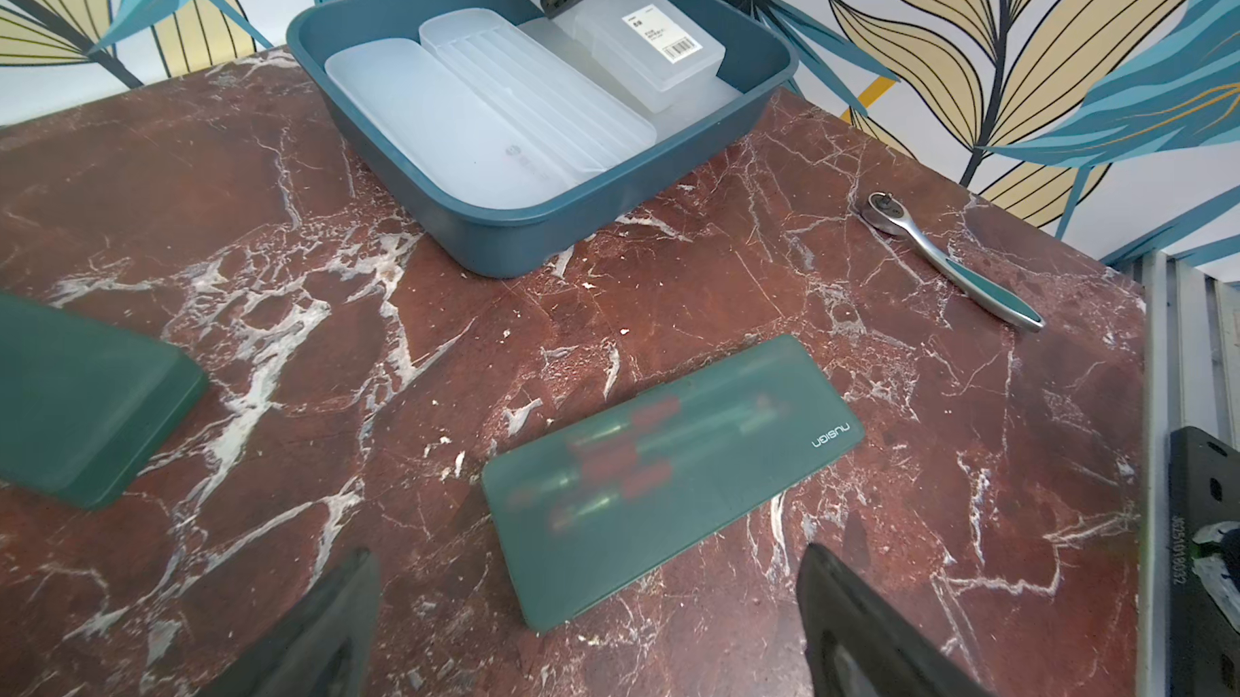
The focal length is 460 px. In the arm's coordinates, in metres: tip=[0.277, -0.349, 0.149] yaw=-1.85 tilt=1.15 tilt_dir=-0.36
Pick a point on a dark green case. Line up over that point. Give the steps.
Dark green case: at (625, 486)
Going straight down, the gripper lands at: (542, 624)
Error right in the picture ≈ 0.036 m
Error up in the picture ≈ 0.052 m
Picture right, in the arm's axes = (cos(yaw), sin(yaw)) = (cos(-1.85), sin(-1.85)) = (-0.276, -0.961)
Picture up, in the arm's axes = (-sin(yaw), cos(yaw)) = (0.961, -0.276)
Move = error right × picture right + error up × picture up = 0.036 × (-0.276, -0.961) + 0.052 × (0.961, -0.276) = (0.040, -0.049) m
Target = tip + move = (0.277, -0.349) + (0.040, -0.049) = (0.317, -0.398) m
Distance to move = √(0.040² + (-0.049)²) = 0.063 m
Lined up already (within 0.02 m)? 0.063 ≥ 0.02, so no
